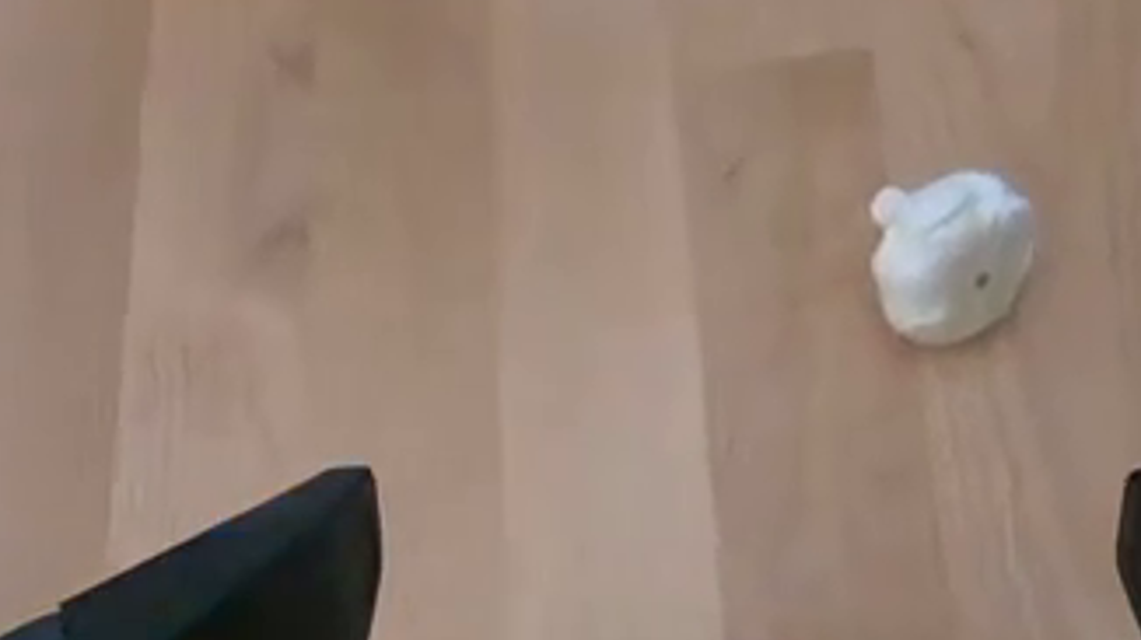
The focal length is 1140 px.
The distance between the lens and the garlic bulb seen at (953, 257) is 9 in.
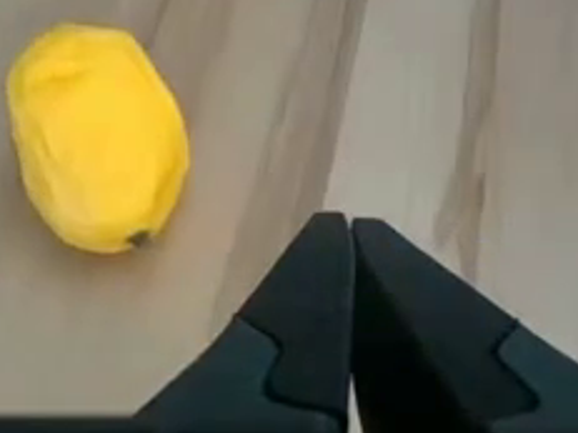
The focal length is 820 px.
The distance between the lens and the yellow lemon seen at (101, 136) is 8 in.
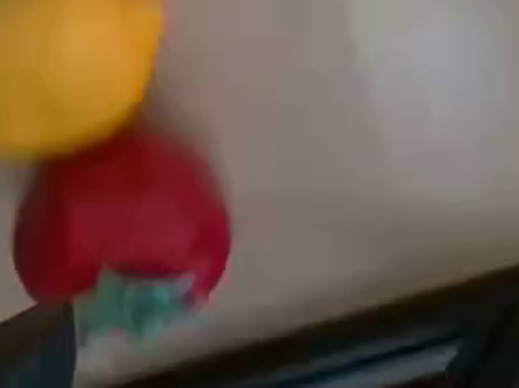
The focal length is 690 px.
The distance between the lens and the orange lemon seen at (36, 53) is 7 in.
